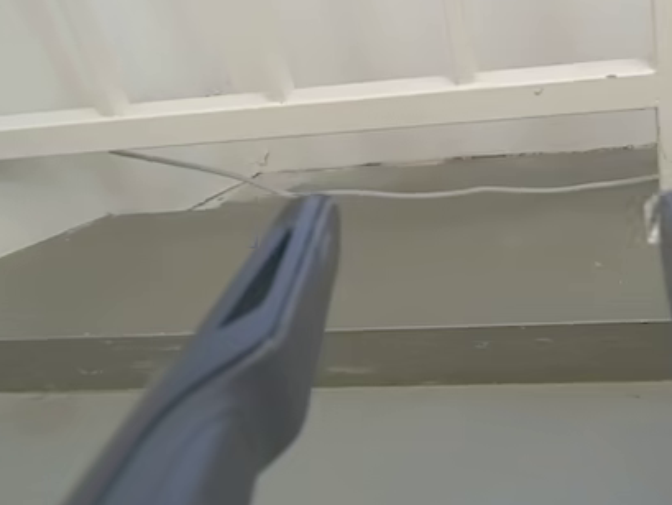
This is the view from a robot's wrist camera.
What's the camera depth reading for pixel [319, 46]? Reply in plain English. -> Relative to the camera, pixel [319, 46] sits at a depth of 108.1 cm.
Report the depth difference of pixel [549, 188] with respect to pixel [552, 280]. Reply in plain English. -> How much farther pixel [549, 188] is than pixel [552, 280] from the camera: 14.4 cm.
Where along the depth axis is pixel [135, 244], counting from the camera? Reply in plain English. -> Pixel [135, 244] has a depth from the camera of 108.4 cm.
Say whether pixel [66, 298] sits closer to the lens than pixel [631, 380] does. -> No.
How far is pixel [549, 188] to pixel [631, 380]? Reply in plain English. -> Pixel [549, 188] and pixel [631, 380] sit about 27.6 cm from each other.
Give me the range from the camera to pixel [429, 23]. Reply in plain English. -> The z-distance from the camera to pixel [429, 23] is 101.0 cm.
